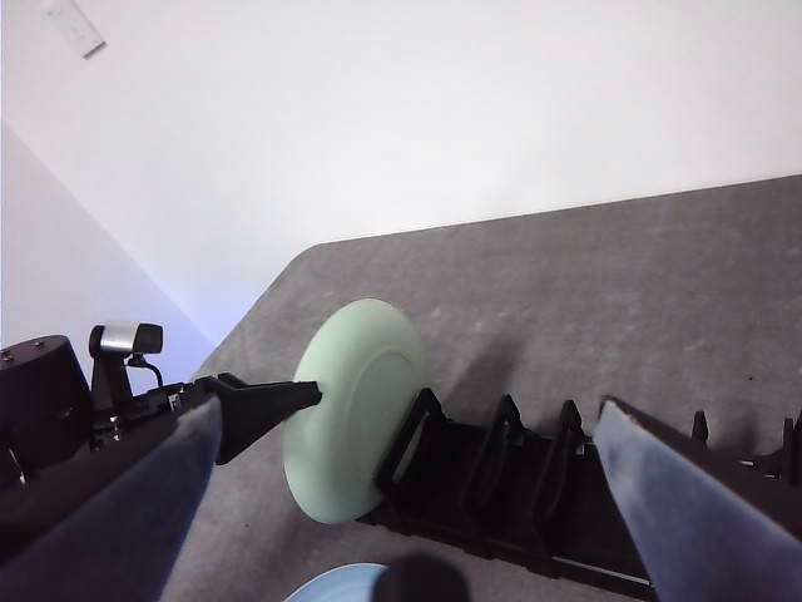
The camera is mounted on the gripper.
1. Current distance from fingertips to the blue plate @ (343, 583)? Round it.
42 centimetres.
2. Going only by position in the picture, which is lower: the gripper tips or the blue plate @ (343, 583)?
The blue plate @ (343, 583).
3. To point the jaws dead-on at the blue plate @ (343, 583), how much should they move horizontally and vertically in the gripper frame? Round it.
Left 6 centimetres, down 33 centimetres.
